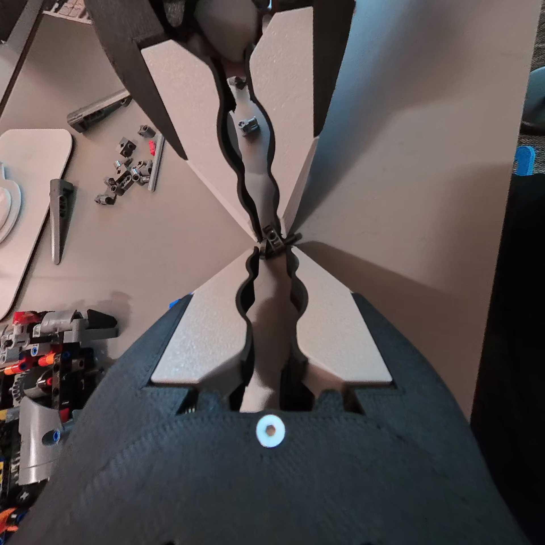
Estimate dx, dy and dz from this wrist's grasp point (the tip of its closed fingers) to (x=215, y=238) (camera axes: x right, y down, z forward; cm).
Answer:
(-4.5, -1.1, 2.5)

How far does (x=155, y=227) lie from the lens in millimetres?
198

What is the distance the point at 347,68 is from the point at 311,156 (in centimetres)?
11.1

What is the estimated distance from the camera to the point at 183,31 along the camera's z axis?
0.089 metres

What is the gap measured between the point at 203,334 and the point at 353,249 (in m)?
0.106

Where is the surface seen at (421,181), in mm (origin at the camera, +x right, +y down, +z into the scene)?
(90, -55, 138)

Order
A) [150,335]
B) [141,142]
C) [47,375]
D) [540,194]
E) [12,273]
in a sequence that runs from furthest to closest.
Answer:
[12,273]
[141,142]
[47,375]
[540,194]
[150,335]

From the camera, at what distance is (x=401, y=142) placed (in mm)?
146

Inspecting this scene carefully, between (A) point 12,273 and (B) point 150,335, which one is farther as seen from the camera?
(A) point 12,273

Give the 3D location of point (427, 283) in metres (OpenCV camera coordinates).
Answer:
(0.086, 0.006, 0.127)

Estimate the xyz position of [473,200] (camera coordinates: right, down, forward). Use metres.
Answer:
(0.112, -0.040, 0.127)

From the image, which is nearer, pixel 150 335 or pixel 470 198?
pixel 150 335

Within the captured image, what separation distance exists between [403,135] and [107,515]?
7.92 inches

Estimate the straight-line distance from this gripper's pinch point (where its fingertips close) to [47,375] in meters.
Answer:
0.197

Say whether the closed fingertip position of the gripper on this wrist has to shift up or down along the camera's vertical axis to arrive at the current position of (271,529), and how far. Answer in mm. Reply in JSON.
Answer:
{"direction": "down", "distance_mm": 57}

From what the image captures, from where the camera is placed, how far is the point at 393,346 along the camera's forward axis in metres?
0.072

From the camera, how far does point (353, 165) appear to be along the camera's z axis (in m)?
0.153

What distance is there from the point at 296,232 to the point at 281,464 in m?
0.131

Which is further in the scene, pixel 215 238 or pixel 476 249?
pixel 215 238

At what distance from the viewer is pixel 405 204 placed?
13.8cm

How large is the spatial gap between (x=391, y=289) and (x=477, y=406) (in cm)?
6.7

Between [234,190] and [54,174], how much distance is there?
0.874ft

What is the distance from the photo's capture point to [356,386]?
6.2cm

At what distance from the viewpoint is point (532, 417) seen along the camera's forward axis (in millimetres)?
104

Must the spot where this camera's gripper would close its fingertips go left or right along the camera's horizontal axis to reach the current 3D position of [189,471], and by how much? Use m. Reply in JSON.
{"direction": "left", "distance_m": 0.016}

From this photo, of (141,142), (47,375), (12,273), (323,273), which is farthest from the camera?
(12,273)

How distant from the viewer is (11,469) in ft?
0.496
